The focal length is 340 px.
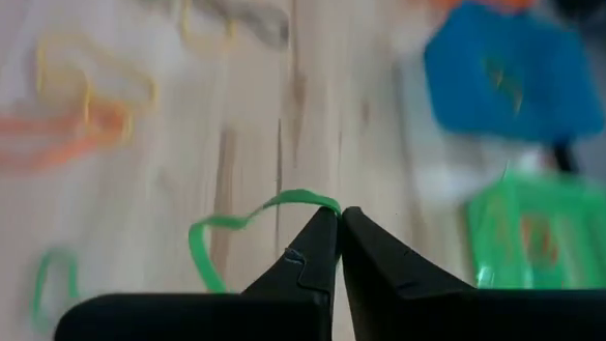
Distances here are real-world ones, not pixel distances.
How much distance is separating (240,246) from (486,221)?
0.21 metres

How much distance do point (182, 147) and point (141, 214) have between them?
0.05m

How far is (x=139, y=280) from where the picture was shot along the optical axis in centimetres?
19.6

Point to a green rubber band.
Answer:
(222, 239)

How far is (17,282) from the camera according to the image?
0.572 feet

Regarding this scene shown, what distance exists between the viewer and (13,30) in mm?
210

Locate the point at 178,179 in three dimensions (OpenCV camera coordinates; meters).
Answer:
(-0.081, 0.006, 0.222)

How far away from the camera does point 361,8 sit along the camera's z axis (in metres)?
0.35

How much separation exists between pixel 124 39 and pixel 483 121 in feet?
1.02

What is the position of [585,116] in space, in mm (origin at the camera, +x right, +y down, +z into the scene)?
(312, -59, 360)

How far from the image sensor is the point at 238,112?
0.25 m

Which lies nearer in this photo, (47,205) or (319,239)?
(319,239)

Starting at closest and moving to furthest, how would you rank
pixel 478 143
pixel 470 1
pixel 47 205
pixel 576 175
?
1. pixel 47 205
2. pixel 470 1
3. pixel 478 143
4. pixel 576 175

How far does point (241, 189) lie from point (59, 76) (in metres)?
0.13

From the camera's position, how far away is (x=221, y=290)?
0.21m

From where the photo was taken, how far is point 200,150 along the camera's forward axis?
234mm

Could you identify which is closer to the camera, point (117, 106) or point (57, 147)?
point (57, 147)

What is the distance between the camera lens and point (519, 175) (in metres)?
0.28
